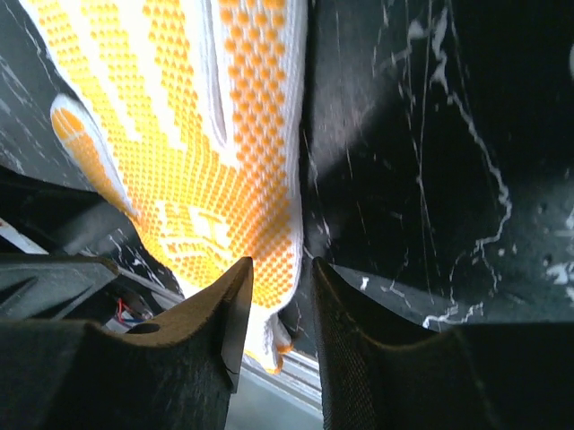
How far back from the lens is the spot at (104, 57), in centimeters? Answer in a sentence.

The camera sees the spot at (104, 57) at a depth of 12.9 cm.

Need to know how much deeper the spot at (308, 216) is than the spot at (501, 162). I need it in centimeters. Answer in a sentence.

From the camera, the spot at (308, 216) is more distant than the spot at (501, 162) by 5.5 cm.

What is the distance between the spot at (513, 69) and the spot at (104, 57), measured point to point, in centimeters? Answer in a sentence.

The segment joining the spot at (513, 69) and the spot at (104, 57) has a length of 13.1 cm.

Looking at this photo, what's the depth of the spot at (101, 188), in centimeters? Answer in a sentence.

In camera coordinates, the spot at (101, 188) has a depth of 19.5 cm.

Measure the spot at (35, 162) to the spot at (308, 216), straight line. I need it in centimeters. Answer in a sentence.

The estimated distance from the spot at (308, 216) to the spot at (35, 162) is 28.6 cm.

